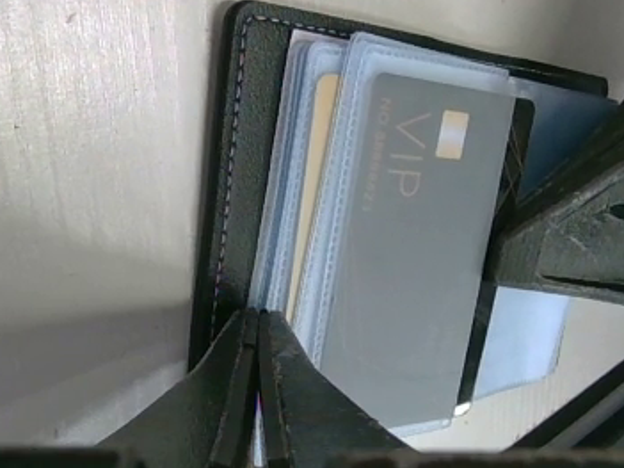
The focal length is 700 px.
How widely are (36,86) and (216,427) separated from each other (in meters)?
0.063

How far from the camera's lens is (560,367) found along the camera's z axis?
272 millimetres

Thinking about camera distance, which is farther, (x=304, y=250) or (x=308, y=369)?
(x=304, y=250)

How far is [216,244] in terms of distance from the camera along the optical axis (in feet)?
0.451

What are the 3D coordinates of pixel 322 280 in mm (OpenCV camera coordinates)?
(2, 10, 152)

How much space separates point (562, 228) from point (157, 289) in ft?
0.349

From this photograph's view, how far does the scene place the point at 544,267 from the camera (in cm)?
18.5

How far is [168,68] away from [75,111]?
20 mm

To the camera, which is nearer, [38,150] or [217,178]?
[38,150]

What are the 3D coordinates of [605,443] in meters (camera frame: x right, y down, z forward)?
(0.130, 0.094, 0.319)

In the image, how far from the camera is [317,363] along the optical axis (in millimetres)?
157

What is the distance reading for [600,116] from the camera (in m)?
0.213

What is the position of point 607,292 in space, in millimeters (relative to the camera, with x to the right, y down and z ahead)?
(77, 16, 189)

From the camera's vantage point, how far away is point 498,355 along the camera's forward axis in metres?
0.210

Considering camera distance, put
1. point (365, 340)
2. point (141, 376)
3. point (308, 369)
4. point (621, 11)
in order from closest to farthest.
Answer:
point (308, 369)
point (141, 376)
point (365, 340)
point (621, 11)

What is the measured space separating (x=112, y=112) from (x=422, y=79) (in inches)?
2.81

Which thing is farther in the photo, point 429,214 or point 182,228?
point 429,214

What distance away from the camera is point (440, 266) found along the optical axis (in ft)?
0.582

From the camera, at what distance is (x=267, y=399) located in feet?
0.316

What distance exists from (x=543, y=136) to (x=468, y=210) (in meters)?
0.034

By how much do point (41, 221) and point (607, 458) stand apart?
0.101 metres

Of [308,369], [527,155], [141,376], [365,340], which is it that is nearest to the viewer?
[308,369]

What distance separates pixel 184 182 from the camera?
13.3 centimetres
